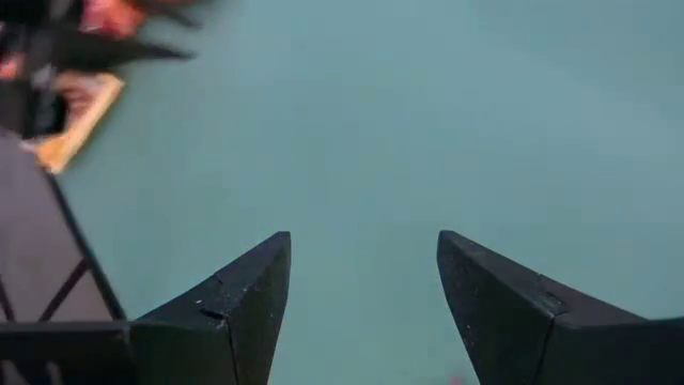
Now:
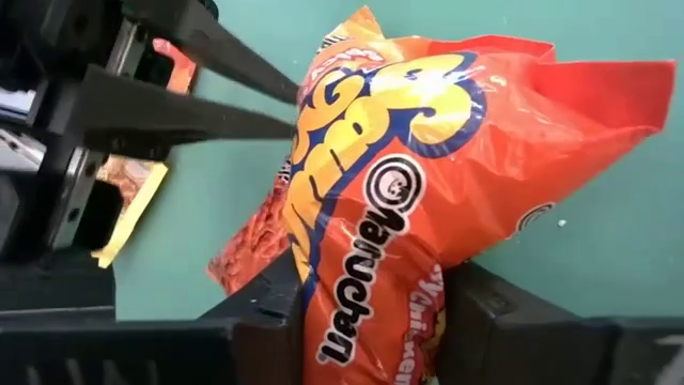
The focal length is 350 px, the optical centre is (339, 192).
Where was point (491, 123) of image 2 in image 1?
out of view
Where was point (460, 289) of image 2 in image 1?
on the gripper
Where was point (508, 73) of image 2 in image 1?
out of view
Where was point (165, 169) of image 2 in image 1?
[117, 86]
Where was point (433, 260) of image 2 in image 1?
moved
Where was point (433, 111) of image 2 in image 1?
out of view
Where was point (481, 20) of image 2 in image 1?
out of view
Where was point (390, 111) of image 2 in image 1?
out of view
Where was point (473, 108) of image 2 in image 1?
out of view
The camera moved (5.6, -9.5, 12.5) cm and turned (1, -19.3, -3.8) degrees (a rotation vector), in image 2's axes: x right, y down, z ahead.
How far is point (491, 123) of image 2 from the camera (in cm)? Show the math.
In image 1: out of view, so can't triangulate
Depth ≈ 6.3 cm
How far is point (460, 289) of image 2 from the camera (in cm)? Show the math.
In image 1: it moves with the camera, so can't triangulate
Depth ≈ 7.0 cm
